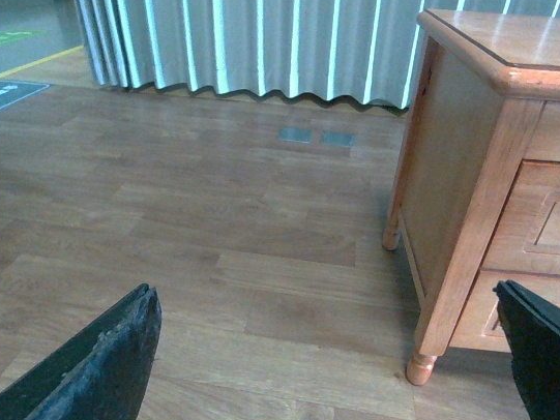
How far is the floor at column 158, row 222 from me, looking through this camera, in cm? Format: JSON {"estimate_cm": 107.5}
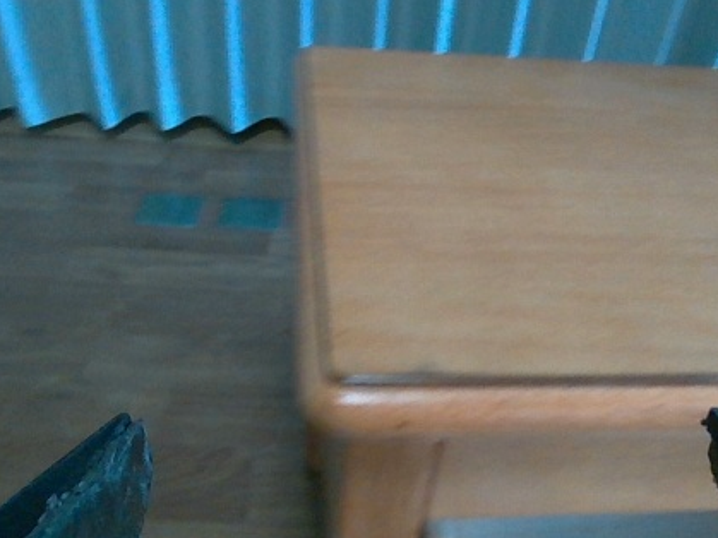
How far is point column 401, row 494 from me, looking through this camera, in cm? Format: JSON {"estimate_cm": 29.9}
